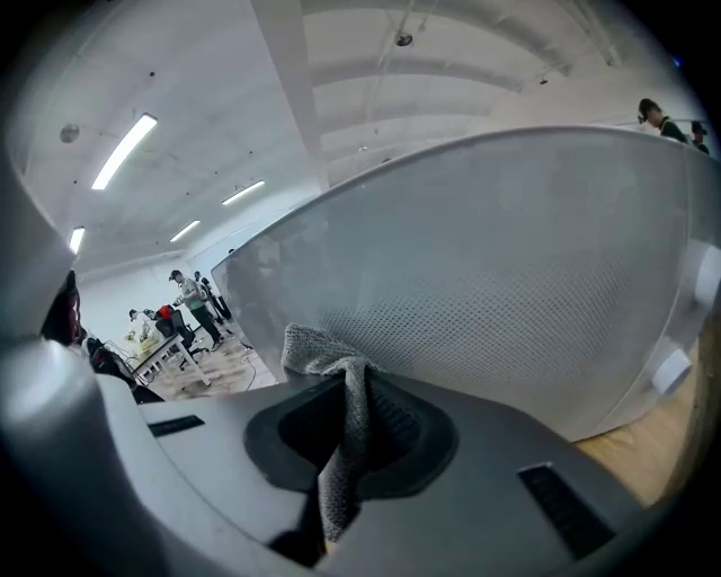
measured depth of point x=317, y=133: 4.8 feet
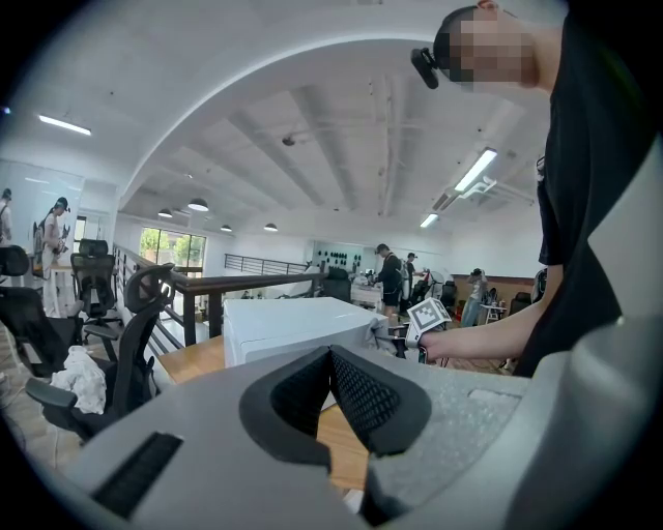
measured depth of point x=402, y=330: 1.2 feet
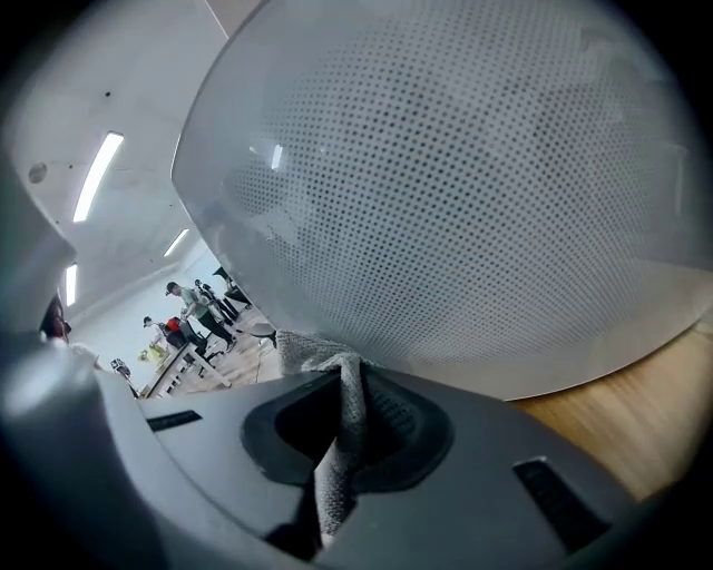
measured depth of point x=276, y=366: 5.3 feet
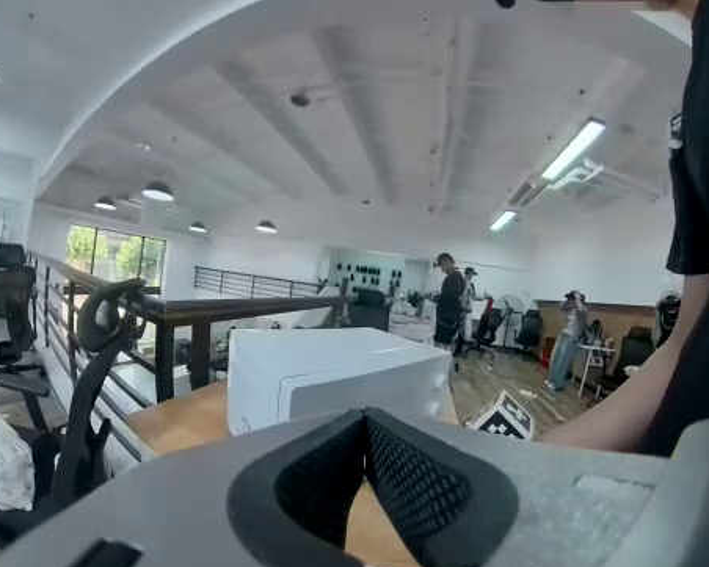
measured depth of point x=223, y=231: 19.8 feet
